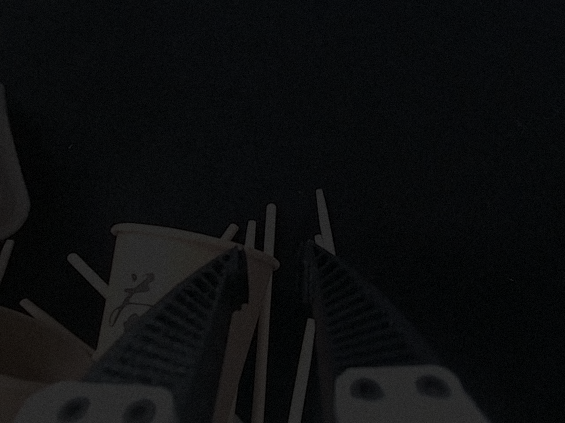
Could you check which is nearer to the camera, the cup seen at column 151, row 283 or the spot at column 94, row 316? Going with the cup seen at column 151, row 283.
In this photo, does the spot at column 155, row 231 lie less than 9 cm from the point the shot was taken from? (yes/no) no
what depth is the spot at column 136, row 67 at 29.0 cm.
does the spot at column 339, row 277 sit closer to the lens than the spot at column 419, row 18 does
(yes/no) yes
